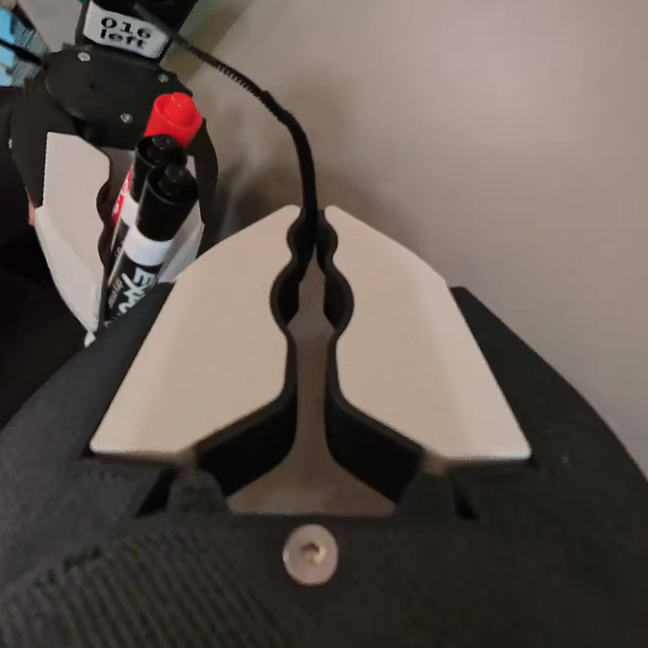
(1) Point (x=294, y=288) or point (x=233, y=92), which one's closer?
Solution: point (x=294, y=288)
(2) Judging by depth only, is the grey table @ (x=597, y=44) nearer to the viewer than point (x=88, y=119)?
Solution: yes
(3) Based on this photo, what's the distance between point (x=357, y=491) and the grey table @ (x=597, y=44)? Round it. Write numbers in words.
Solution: twenty centimetres
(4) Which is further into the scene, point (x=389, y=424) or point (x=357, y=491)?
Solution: point (x=357, y=491)
